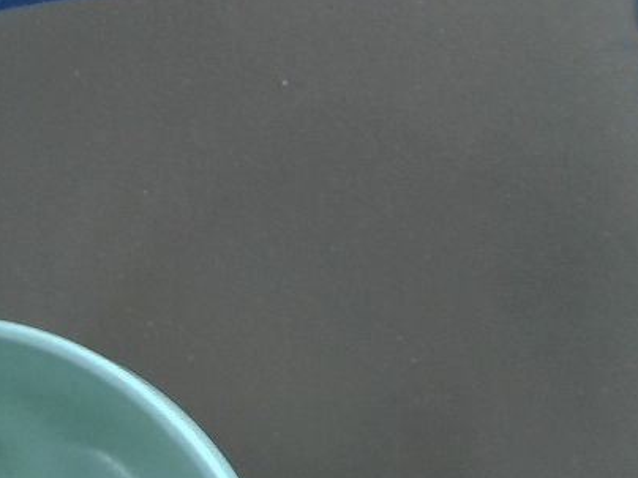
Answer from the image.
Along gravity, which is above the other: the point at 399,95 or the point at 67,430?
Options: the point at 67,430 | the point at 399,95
the point at 67,430
